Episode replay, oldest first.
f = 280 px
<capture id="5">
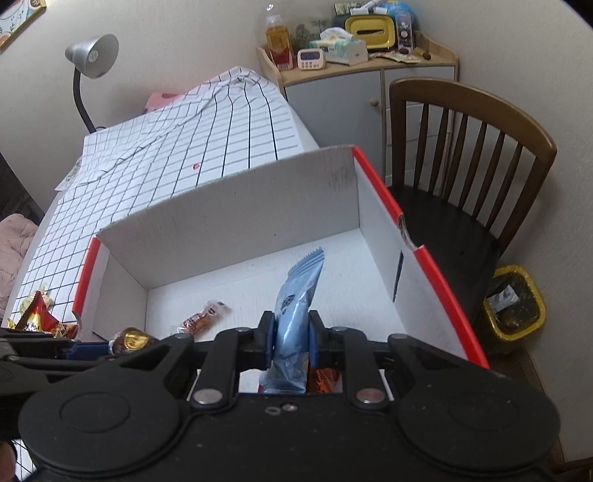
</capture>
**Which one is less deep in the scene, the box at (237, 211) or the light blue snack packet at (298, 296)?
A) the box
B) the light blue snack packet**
B)

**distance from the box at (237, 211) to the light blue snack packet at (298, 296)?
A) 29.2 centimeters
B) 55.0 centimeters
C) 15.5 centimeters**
C)

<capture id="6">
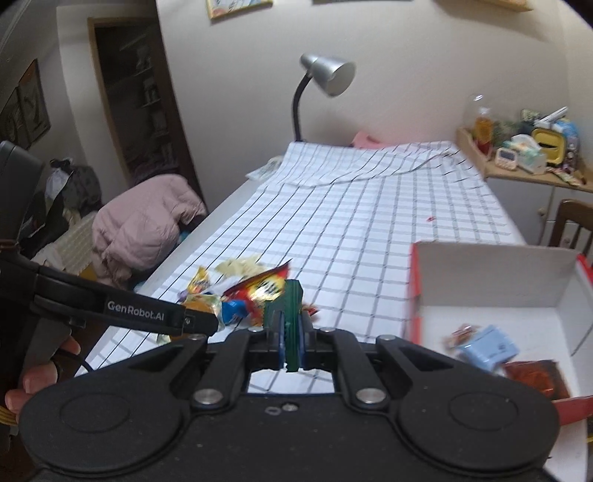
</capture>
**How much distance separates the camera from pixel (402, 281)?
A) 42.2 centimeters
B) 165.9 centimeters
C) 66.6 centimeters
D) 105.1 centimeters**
A)

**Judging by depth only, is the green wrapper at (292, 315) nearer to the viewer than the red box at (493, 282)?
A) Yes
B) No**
A)

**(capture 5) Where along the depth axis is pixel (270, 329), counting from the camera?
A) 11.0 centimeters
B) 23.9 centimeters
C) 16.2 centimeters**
A)

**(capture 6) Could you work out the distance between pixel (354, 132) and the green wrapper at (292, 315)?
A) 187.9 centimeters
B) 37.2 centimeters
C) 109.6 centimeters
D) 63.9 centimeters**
C)

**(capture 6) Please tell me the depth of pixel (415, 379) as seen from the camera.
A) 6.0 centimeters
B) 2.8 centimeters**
A)

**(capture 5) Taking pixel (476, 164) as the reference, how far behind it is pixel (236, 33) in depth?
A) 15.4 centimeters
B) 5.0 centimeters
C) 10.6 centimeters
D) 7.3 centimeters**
A)

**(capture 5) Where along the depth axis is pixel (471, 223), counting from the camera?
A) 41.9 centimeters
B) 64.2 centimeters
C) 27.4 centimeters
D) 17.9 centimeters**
B)

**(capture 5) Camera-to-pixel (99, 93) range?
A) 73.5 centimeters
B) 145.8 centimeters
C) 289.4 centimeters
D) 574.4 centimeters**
A)

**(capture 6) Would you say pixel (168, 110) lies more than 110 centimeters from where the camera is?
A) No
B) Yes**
B)

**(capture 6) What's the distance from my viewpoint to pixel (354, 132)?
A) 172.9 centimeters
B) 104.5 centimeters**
B)

